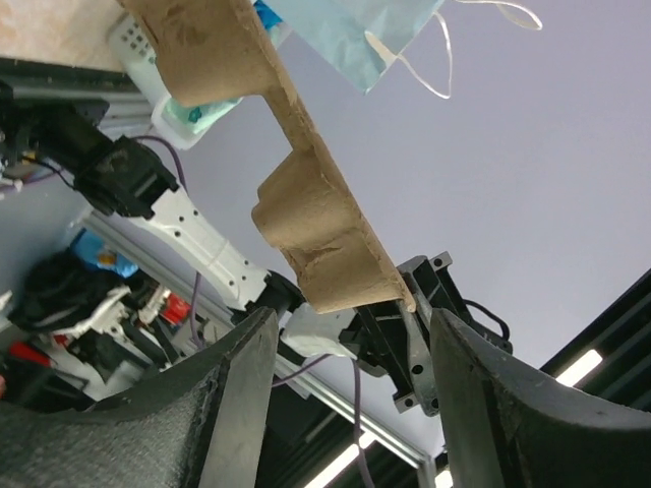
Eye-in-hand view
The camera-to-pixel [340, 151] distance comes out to 831 mm.
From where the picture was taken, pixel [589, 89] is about 764 mm away.
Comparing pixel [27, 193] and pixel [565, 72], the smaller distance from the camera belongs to pixel [27, 193].
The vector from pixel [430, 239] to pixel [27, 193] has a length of 665 mm.
